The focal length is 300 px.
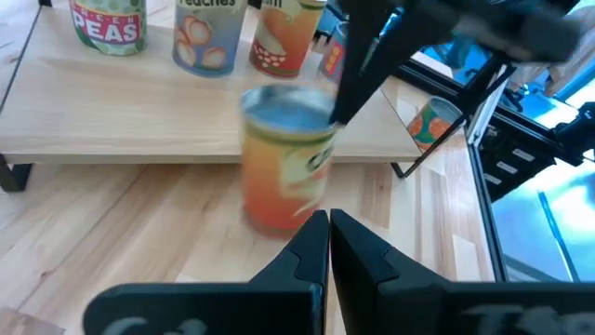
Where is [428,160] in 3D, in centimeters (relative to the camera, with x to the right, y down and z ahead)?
(19.3, -1.5, 45.6)

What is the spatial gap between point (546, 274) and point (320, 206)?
2085 millimetres

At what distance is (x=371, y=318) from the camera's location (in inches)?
2.49

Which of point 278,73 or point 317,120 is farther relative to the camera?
point 278,73

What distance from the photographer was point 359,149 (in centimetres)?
34.0

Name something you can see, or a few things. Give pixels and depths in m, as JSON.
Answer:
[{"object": "orange-labelled can", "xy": [285, 159], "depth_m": 0.192}, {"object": "shelf", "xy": [139, 111], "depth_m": 0.266}]

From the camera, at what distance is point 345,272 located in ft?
0.27

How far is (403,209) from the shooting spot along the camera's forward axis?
1.205 ft

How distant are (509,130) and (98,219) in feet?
2.33

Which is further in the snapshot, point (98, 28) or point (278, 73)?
point (278, 73)

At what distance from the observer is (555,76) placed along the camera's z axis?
3004 millimetres

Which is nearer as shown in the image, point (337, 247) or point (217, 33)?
point (337, 247)

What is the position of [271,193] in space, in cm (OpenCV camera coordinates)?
(-2.0, 1.6, 21.3)

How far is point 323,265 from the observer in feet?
0.21

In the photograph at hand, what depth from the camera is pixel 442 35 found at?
15.7 cm

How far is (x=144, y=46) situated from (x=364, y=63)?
0.841 feet

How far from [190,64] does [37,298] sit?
0.23 m

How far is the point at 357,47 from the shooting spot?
171 mm
